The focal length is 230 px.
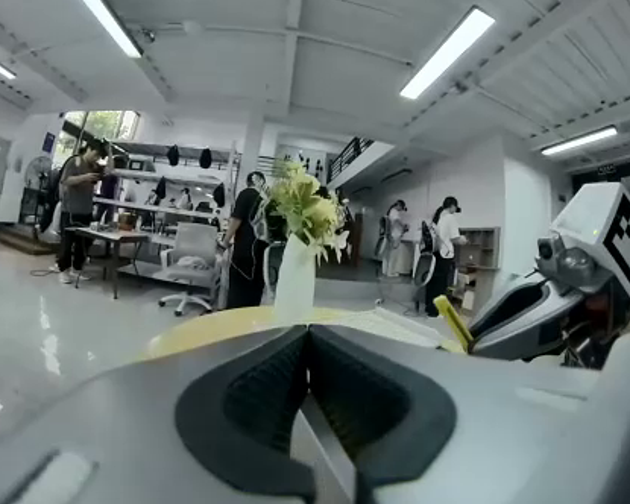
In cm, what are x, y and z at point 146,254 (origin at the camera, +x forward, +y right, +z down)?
(321.7, -271.2, 11.7)

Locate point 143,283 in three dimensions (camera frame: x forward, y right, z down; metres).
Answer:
(2.679, -2.297, 0.492)

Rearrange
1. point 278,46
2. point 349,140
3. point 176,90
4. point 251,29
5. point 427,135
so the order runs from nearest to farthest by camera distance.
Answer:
point 251,29 → point 278,46 → point 176,90 → point 427,135 → point 349,140

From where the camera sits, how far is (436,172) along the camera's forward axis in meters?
4.382

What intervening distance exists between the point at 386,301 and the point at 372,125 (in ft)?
9.871

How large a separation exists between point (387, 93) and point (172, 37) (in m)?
2.903

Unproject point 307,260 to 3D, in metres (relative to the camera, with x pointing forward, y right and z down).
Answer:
(0.433, -0.014, 0.016)

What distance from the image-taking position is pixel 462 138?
350.1cm

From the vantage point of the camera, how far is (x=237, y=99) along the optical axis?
307.1cm

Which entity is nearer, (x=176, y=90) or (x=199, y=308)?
(x=199, y=308)

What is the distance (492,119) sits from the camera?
2.686 meters

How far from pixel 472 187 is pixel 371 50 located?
2987mm

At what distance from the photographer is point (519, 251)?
3071 mm

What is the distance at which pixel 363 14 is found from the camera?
1407 mm

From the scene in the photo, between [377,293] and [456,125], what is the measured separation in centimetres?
313.4

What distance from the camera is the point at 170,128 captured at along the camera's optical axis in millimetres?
4097

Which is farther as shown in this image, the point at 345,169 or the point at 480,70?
the point at 345,169

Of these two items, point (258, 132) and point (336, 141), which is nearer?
point (258, 132)

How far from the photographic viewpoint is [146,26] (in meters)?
1.406

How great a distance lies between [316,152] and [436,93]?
2787 millimetres

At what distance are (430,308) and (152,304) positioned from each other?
3.530 meters

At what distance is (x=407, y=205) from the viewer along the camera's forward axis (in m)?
4.805

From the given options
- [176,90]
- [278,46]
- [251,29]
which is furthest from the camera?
[176,90]
